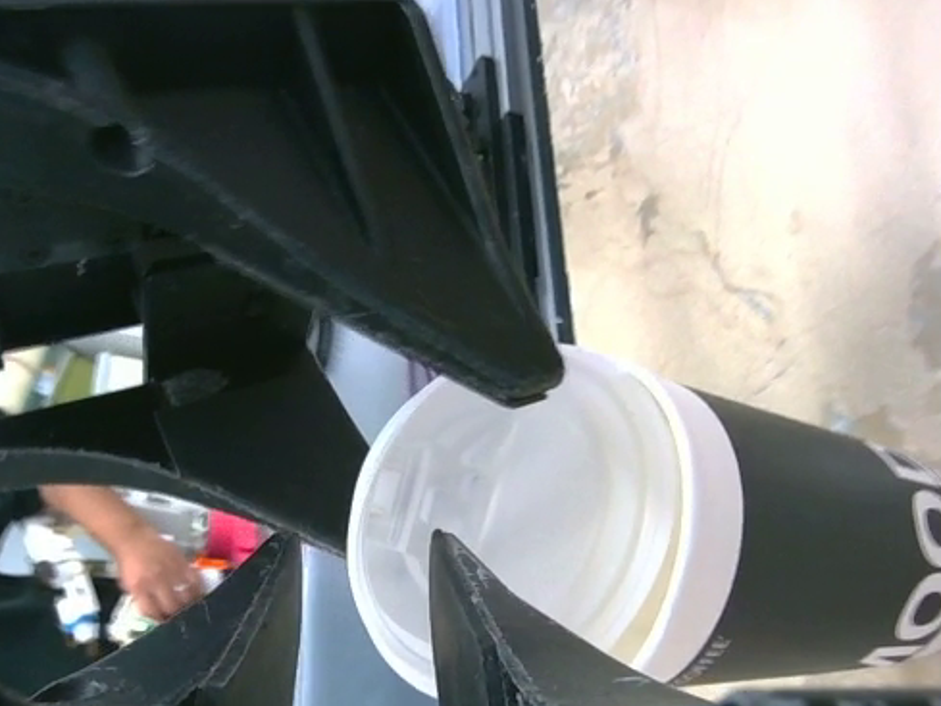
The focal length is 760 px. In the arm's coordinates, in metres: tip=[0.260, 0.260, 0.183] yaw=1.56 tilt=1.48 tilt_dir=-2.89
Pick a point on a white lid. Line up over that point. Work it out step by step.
White lid: at (557, 489)
Where the gripper would land: (633, 576)
Offset right in the picture: about -0.004 m
Offset up in the picture: about 0.020 m
Picture right, in the arm's axes = (cos(yaw), sin(yaw)) = (cos(1.56), sin(1.56)) = (0.011, 1.000)
Picture up, in the arm's axes = (-sin(yaw), cos(yaw)) = (-1.000, 0.011)
Move = offset right * picture right + offset up * picture up = -0.004 * (0.011, 1.000) + 0.020 * (-1.000, 0.011) = (-0.020, -0.004) m
Target = tip + move = (0.260, 0.260) + (-0.020, -0.004) = (0.240, 0.256) m
Distance to move = sqrt((-0.020)^2 + (-0.004)^2) = 0.02040 m
Lined up already (within 0.02 m)? 0.02040 >= 0.02, so no
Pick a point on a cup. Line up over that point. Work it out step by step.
Cup: at (720, 541)
Where the gripper would land: (633, 576)
Offset right in the picture: about 0.018 m
Offset up in the picture: about 0.003 m
Picture right, in the arm's axes = (cos(yaw), sin(yaw)) = (cos(1.56), sin(1.56)) = (0.011, 1.000)
Picture up, in the arm's axes = (-sin(yaw), cos(yaw)) = (-1.000, 0.011)
Move = offset right * picture right + offset up * picture up = 0.018 * (0.011, 1.000) + 0.003 * (-1.000, 0.011) = (-0.003, 0.018) m
Target = tip + move = (0.260, 0.260) + (-0.003, 0.018) = (0.257, 0.278) m
Distance to move = sqrt((-0.003)^2 + 0.018^2) = 0.018 m
Lined up already (within 0.02 m)? 0.018 < 0.02, so yes
